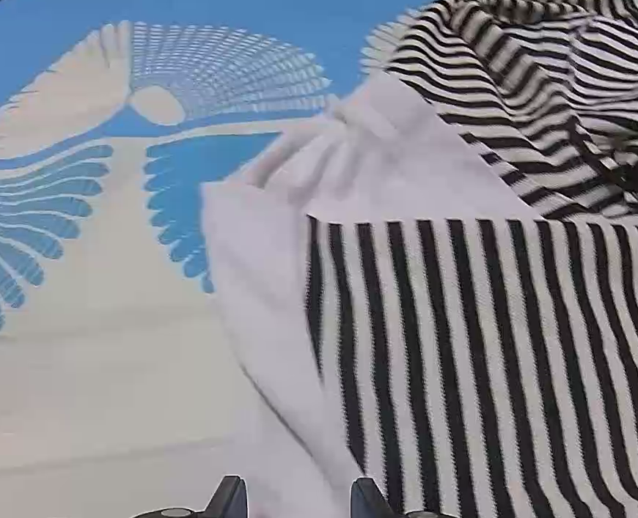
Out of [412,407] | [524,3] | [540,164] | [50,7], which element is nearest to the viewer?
[412,407]

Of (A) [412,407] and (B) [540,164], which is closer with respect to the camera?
(A) [412,407]

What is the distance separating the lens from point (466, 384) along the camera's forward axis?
235 millimetres

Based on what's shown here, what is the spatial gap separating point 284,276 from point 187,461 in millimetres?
93

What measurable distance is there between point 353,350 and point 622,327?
139 millimetres

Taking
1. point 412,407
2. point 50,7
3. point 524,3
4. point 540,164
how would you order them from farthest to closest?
point 50,7, point 524,3, point 540,164, point 412,407

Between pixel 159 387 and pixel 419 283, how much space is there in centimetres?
13.4

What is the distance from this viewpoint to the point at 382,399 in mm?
228

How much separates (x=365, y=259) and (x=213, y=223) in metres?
0.077

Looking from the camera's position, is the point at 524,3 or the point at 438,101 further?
the point at 524,3

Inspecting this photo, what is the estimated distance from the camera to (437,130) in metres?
0.307

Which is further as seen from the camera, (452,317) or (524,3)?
(524,3)

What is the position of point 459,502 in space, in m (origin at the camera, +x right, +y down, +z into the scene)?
(0.059, 0.097, 0.202)

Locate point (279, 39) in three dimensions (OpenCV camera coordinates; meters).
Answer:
(-0.029, -0.173, 0.404)

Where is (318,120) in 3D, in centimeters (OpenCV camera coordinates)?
(0.0, -8.5, 32.7)

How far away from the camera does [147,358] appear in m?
0.252

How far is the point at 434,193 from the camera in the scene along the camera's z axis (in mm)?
295

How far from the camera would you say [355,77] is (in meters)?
0.371

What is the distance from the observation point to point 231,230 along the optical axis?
26.3 cm

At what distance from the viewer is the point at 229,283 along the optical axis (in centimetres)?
25.1

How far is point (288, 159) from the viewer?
0.994 feet

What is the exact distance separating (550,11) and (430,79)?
0.171 meters
